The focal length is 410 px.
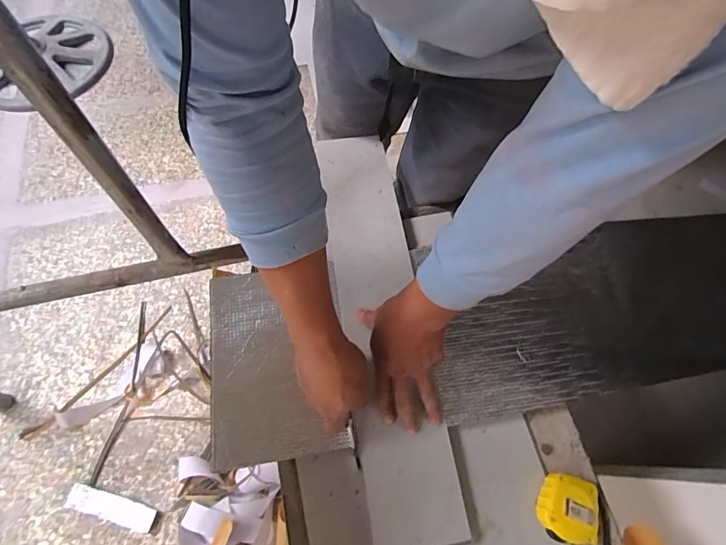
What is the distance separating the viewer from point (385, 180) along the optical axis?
2.172ft

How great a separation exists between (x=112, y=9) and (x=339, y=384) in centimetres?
186.2

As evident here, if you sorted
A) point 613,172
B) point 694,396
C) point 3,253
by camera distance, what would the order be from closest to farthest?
point 613,172, point 694,396, point 3,253

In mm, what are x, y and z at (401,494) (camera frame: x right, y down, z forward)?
(45, 265, 506)

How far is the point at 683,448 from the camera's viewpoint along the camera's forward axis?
95.4 cm

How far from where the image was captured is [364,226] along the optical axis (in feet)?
2.061

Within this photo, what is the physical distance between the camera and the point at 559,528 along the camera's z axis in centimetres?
50.0

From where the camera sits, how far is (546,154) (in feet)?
0.856

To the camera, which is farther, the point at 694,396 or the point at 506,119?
the point at 694,396

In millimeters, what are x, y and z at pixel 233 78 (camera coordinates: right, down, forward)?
(-90, -135, 275)

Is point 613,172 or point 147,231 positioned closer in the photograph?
point 613,172

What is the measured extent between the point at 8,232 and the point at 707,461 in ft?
6.047

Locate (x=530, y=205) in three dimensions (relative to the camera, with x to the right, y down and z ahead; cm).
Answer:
(11.6, -4.7, 28.6)

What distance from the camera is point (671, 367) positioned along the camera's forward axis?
1.999ft

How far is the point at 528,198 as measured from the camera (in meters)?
0.284

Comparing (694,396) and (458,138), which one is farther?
(694,396)

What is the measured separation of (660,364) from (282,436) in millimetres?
538

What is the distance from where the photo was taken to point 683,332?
2.115ft

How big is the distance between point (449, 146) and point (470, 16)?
273mm

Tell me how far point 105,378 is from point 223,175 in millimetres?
935

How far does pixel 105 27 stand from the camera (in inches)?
58.42

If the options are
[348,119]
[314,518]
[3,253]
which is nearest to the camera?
[314,518]
